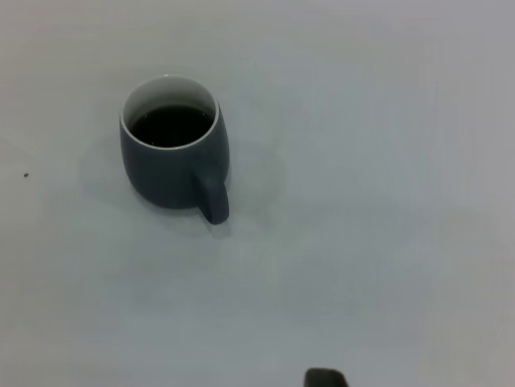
Compare the true physical dimensions of the handle seen at x=209, y=189 and the cup seen at x=175, y=177. Which is smaller? -> the handle
where is the handle seen at x=209, y=189 relative to the coffee seen at x=169, y=127 in camera left/right, up/down, forward/back terms? Measure in mm. No need to be exact. -> right by 37mm, down by 62mm, back by 63mm
the spot where the cup seen at x=175, y=177 is: what camera-relative move (left/right, up/down, forward/back) gets the handle seen at x=209, y=189 there? Measure in mm. No need to be exact. -> left by 28mm, up by 11mm, forward by 11mm
